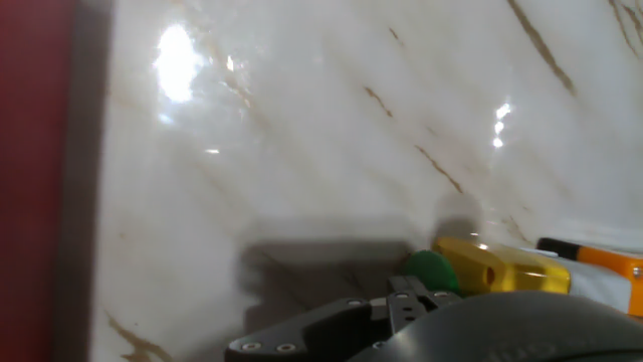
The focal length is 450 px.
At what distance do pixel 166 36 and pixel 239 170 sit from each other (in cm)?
7.5

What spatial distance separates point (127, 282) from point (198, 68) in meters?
0.11

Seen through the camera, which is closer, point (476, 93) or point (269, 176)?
point (269, 176)

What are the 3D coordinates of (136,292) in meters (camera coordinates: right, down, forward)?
(-0.097, 0.055, 0.230)

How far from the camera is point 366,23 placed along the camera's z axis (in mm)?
246

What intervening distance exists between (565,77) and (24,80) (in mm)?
281

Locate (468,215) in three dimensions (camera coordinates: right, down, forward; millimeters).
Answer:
(82, 19, 265)

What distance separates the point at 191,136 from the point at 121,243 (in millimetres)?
64

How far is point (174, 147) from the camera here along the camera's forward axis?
0.751 feet

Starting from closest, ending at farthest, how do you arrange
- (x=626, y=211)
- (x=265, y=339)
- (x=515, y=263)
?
(x=265, y=339)
(x=515, y=263)
(x=626, y=211)

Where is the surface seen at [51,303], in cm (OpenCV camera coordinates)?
(-13.4, 5.8, 22.1)

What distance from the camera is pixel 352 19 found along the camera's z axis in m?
0.24

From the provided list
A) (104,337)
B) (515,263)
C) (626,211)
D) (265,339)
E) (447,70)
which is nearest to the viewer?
(265,339)

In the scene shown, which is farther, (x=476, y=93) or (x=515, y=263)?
(x=476, y=93)

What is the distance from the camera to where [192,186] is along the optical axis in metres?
0.23

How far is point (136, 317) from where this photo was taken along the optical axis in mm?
230

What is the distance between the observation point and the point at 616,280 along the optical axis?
0.667 ft

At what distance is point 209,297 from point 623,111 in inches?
10.61

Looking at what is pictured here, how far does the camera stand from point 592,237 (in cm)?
28.2

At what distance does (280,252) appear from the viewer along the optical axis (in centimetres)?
24.3

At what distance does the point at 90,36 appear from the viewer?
218mm

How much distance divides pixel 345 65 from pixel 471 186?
0.330 feet

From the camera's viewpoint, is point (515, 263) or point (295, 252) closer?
point (515, 263)
